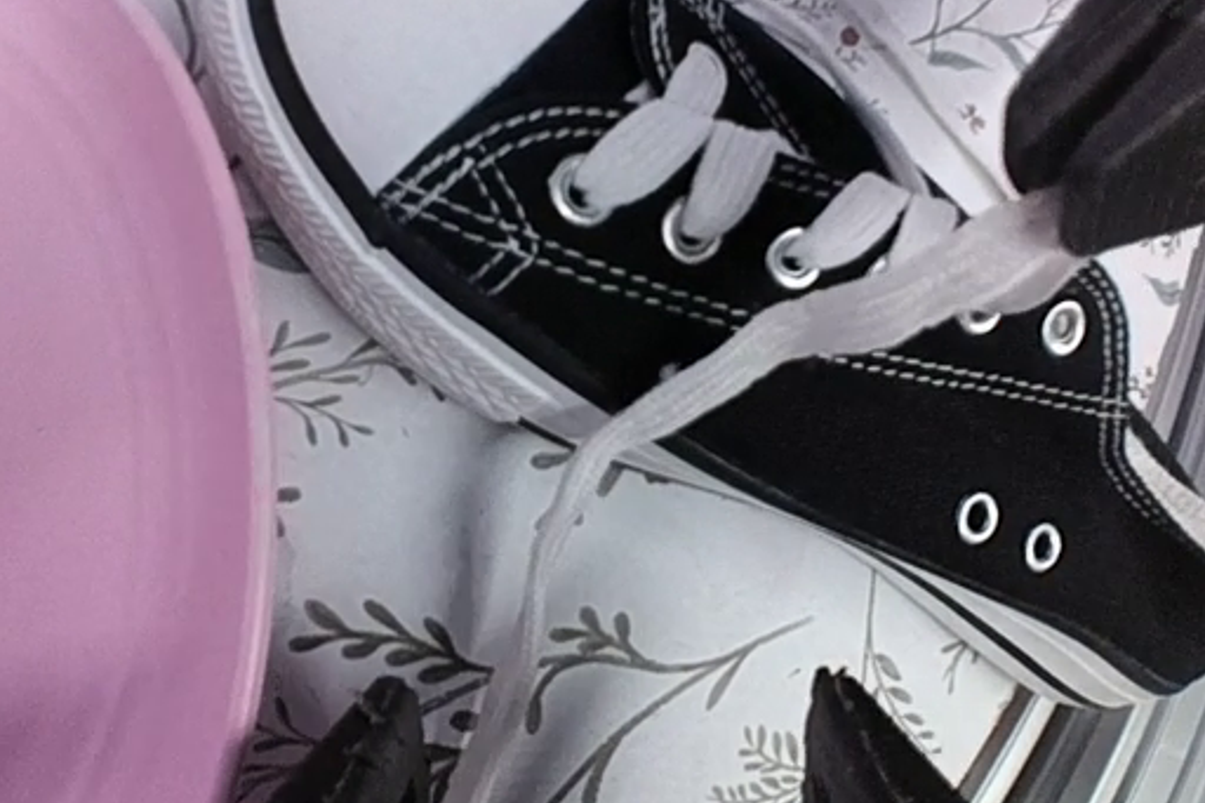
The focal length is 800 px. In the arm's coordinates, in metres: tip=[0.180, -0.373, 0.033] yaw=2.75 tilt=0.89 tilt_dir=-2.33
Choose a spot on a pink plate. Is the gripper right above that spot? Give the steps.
Pink plate: at (69, 509)
Going straight down, the gripper lands at: (546, 692)
Gap right in the picture ~ -0.075 m
Gap up in the picture ~ 0.022 m
Picture right, in the arm's axes = (cos(yaw), sin(yaw)) = (cos(2.75), sin(2.75)) = (-0.924, 0.382)
Picture up, in the arm's axes = (-sin(yaw), cos(yaw)) = (-0.382, -0.924)
Move = gap right * picture right + gap up * picture up = -0.075 * (-0.924, 0.382) + 0.022 * (-0.382, -0.924) = (0.061, -0.049) m
New position = tip + move = (0.180, -0.373) + (0.061, -0.049) = (0.241, -0.422) m
Length of the move = sqrt(0.061**2 + (-0.049)**2) = 0.078 m
Lined up (within 0.02 m)? 0.078 >= 0.02, so no
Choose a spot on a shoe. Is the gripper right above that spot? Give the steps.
Shoe: at (582, 191)
Going straight down, the gripper lands at: (546, 692)
Gap right in the picture ~ -0.010 m, after correcting for the viewing angle (in raw pixels, the point is right of the landing spot)
Gap up in the picture ~ 0.067 m
Picture right, in the arm's axes = (cos(yaw), sin(yaw)) = (cos(2.75), sin(2.75)) = (-0.924, 0.382)
Picture up, in the arm's axes = (-sin(yaw), cos(yaw)) = (-0.382, -0.924)
Move = gap right * picture right + gap up * picture up = -0.010 * (-0.924, 0.382) + 0.067 * (-0.382, -0.924) = (-0.016, -0.066) m
New position = tip + move = (0.180, -0.373) + (-0.016, -0.066) = (0.164, -0.439) m
Length of the move = sqrt((-0.016)**2 + (-0.066)**2) = 0.068 m
Lined up (within 0.02 m)? 0.068 >= 0.02, so no
